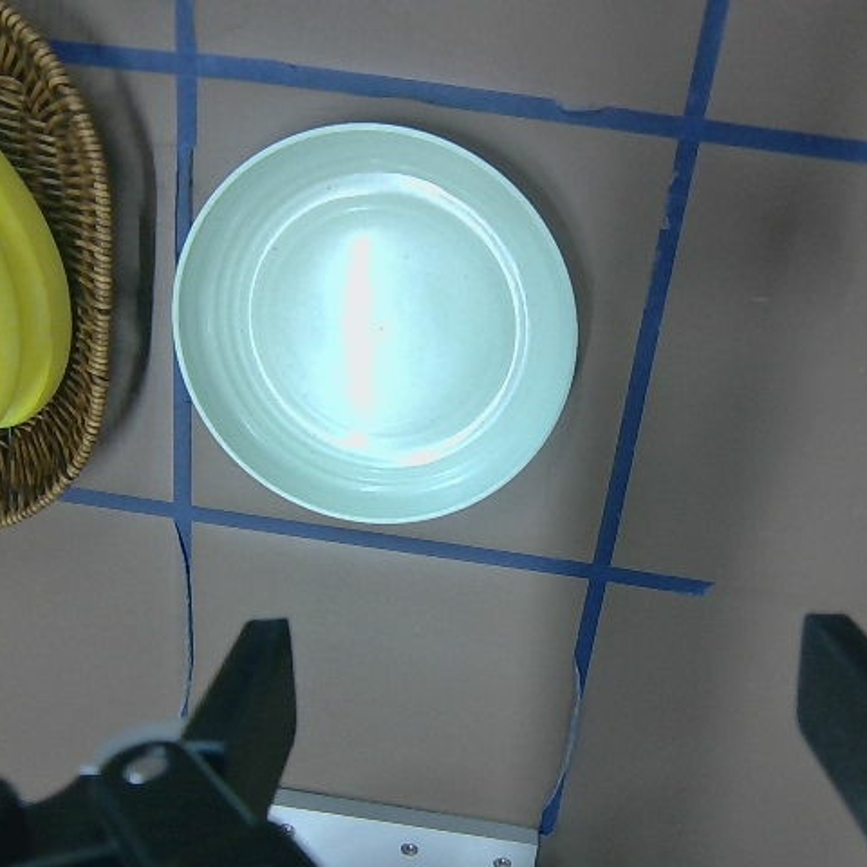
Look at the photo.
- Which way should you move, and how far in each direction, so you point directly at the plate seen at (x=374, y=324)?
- Left 7.2 cm and up 3.6 cm
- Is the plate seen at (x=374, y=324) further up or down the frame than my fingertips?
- Up
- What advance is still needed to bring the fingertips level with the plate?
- 27.5 cm
